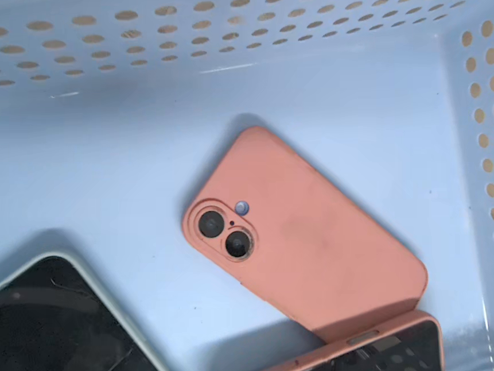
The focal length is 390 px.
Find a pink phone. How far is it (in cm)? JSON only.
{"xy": [270, 220], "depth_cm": 21.1}
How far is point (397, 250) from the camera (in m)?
0.232
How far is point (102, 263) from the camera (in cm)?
19.8
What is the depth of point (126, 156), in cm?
20.0
